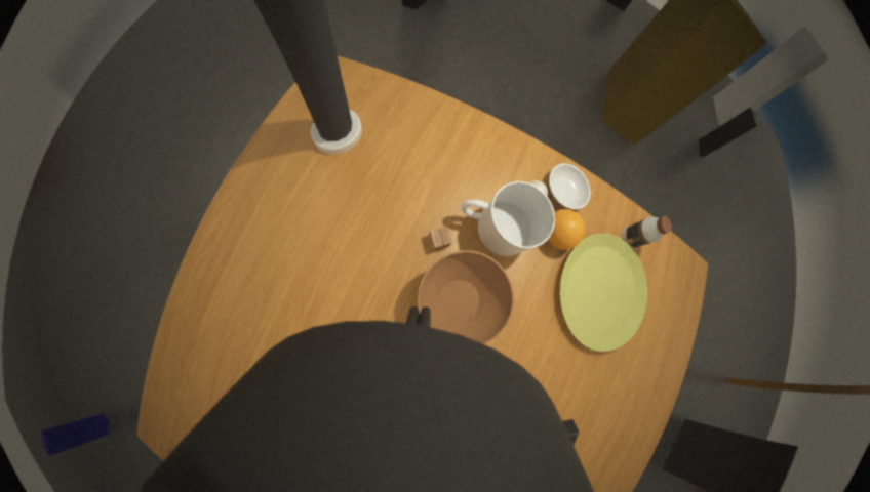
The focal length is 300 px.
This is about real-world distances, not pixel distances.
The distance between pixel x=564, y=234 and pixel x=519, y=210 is 3.6 inches.
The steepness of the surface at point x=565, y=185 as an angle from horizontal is 2°.
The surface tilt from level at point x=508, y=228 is 0°.
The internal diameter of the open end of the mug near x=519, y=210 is 3.8 inches.
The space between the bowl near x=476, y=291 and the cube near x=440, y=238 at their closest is 1.1 inches.
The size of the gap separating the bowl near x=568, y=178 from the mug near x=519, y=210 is 2.2 inches.
